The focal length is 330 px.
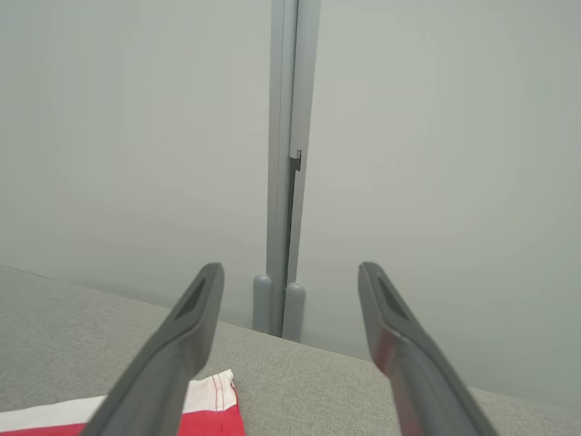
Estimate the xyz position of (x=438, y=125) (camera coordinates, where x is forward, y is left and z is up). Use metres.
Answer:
(0.465, -0.202, 0.125)

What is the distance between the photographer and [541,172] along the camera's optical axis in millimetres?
448

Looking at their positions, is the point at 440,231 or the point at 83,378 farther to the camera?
the point at 440,231

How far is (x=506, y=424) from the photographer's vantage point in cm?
28.2

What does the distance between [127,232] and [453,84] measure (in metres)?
0.658

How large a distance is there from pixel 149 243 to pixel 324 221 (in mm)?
391

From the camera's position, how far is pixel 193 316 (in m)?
0.080

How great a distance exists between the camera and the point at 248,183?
58.8 centimetres

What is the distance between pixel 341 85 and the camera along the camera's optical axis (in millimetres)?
483

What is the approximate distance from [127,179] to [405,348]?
2.258 ft

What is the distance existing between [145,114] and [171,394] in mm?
614

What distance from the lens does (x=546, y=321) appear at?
52.3 centimetres

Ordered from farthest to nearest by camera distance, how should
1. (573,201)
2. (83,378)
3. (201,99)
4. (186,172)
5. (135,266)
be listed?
(135,266) > (186,172) > (201,99) > (573,201) > (83,378)

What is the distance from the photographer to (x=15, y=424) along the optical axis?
0.228m

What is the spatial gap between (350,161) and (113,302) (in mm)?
377

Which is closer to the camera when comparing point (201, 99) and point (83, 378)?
point (83, 378)

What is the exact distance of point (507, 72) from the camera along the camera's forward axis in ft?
1.377

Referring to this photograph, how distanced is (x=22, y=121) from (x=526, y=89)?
877 millimetres

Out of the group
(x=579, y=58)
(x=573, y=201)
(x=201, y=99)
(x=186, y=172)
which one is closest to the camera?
(x=579, y=58)

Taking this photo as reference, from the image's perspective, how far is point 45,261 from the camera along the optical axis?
2.785 feet

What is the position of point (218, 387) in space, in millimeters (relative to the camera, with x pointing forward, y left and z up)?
(276, 62, -145)

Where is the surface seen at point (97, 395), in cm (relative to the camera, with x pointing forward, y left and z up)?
(26.1, 15.9, -14.6)

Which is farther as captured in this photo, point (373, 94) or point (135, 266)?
point (135, 266)
